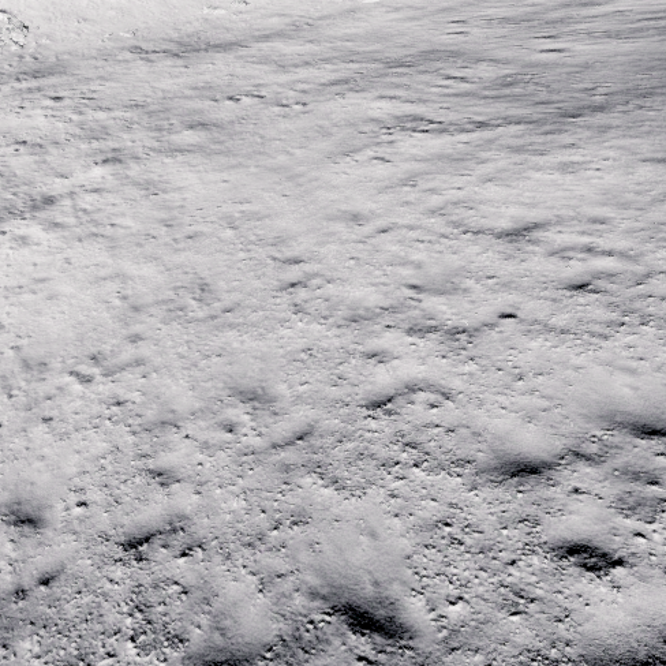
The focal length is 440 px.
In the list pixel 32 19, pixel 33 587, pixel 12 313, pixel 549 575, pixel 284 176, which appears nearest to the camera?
pixel 549 575

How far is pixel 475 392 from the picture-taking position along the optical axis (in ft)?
22.5

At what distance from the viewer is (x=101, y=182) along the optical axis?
638 inches

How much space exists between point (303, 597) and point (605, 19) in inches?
1160

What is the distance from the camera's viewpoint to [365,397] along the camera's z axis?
736 centimetres

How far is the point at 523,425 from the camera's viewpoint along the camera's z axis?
6224mm

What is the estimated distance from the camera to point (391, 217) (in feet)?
36.8

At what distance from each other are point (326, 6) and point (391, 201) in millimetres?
30639

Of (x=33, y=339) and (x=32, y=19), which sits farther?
(x=32, y=19)

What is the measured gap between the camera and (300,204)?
1285 cm

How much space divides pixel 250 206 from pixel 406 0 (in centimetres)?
2893

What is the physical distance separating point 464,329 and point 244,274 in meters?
5.66

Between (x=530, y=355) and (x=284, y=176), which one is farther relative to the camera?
(x=284, y=176)

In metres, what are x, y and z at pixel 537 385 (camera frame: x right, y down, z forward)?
(3.03, 0.79, 6.65)

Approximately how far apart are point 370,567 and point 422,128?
13.8 meters

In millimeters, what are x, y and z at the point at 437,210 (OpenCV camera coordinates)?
(2560, -3023, 10941)

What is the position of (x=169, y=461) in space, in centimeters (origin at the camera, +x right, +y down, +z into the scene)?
(-278, 219, 730)

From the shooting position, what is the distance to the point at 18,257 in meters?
13.7

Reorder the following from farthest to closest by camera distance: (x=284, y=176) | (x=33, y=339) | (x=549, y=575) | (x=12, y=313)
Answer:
(x=284, y=176), (x=12, y=313), (x=33, y=339), (x=549, y=575)

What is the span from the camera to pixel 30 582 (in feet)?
20.5

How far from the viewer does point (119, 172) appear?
1660cm

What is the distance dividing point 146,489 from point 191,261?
22.2 feet

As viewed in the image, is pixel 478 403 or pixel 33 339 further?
pixel 33 339
